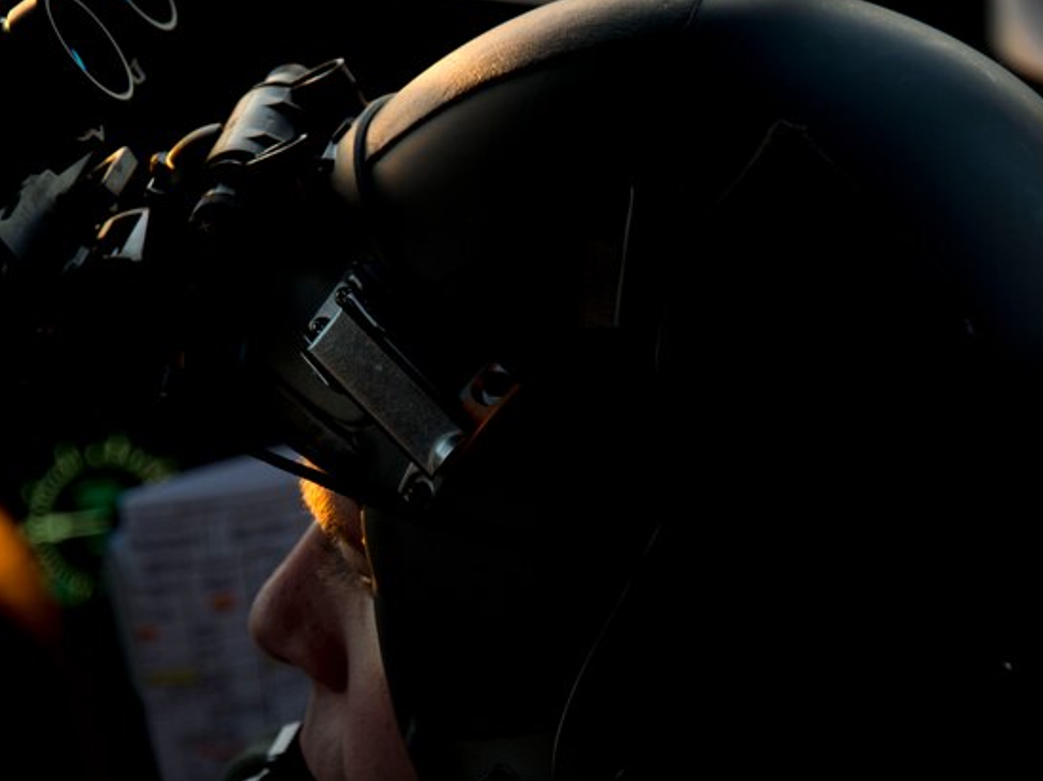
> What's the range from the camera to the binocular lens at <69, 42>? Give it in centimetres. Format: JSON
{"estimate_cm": 57.6}
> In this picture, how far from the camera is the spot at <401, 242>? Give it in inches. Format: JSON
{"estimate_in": 23.1}
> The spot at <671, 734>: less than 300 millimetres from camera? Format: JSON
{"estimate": false}
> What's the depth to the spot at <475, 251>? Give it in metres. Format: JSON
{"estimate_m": 0.576}
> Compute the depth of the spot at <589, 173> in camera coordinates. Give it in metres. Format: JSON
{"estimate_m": 0.566}
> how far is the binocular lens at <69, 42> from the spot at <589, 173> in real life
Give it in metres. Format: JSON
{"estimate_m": 0.175}
